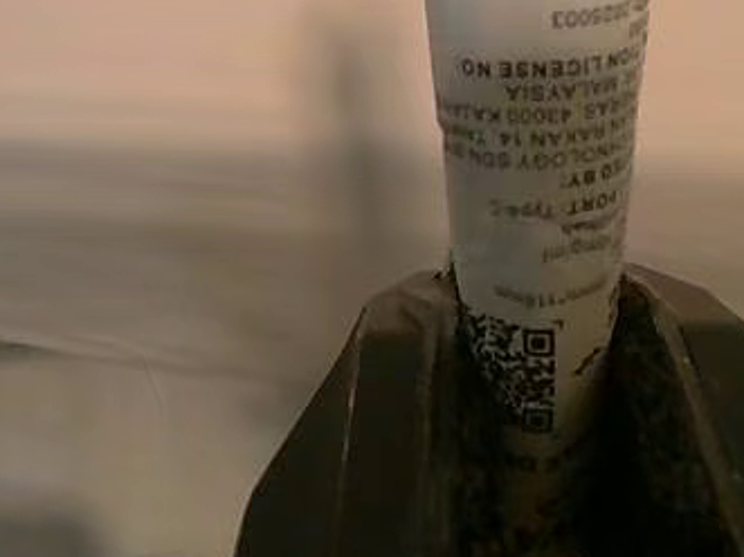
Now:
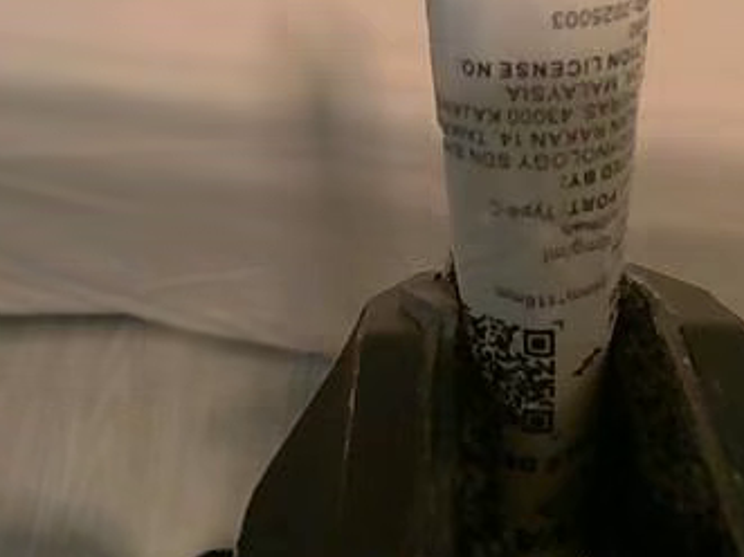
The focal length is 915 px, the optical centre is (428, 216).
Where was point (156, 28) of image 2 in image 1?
out of view
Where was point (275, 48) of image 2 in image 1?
[68, 76]
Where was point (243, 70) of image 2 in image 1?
[38, 100]
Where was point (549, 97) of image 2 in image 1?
moved
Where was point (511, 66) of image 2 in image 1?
moved
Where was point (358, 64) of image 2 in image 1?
[150, 88]
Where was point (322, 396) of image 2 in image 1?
on the gripper
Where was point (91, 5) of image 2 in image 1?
out of view
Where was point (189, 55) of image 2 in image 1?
out of view
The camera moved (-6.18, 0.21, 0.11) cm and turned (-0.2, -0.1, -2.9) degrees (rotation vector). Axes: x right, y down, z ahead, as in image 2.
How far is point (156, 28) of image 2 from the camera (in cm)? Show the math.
In image 1: out of view, so can't triangulate
Depth by eye ≈ 28.5 cm
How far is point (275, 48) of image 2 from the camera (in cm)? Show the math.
In image 1: (68, 76)
Lens distortion: small
Corrected for the turn = (68, 76) rotated by (0.2, 0.1, 2.9) degrees = (77, 55)
Shift in x = 77 - 275 = -198 px
Pixels from centre = 77 - 428 = -351 px
Depth = (focal length · move right - pixels from centre · move ahead) / shift = (915 · (-6.18) - (-351) · 0.11) / (-198) = (-5654.7 - (-38.61)) / (-198) = -5616.09 / (-198) = 28.4 cm
